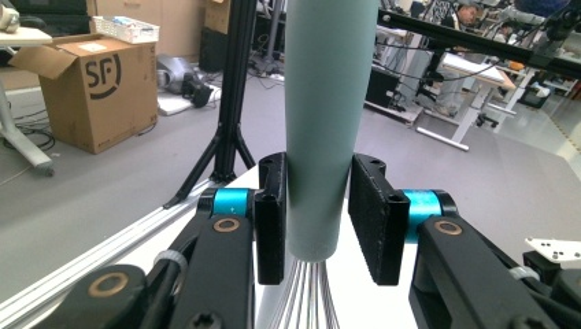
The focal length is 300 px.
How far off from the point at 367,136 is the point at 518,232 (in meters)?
1.243

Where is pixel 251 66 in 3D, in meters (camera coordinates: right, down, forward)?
(-0.458, -1.143, 3.466)

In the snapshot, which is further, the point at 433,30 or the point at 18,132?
the point at 18,132

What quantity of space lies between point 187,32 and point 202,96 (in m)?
1.005

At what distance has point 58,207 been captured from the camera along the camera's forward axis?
1.265 m

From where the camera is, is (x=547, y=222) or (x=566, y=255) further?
(x=547, y=222)

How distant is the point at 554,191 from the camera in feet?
8.202

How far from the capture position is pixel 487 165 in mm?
2635

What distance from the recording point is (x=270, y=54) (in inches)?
138.21

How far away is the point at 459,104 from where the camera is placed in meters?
3.447

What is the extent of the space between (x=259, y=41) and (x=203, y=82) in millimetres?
1459

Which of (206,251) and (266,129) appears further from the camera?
(266,129)

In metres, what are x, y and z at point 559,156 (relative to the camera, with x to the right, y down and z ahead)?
(3.023, -0.085, 3.317)

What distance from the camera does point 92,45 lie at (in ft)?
4.790

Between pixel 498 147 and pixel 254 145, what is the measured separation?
8.657 feet

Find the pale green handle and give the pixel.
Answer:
[329,124]

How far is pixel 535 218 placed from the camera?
2.037 m

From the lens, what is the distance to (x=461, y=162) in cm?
256.2
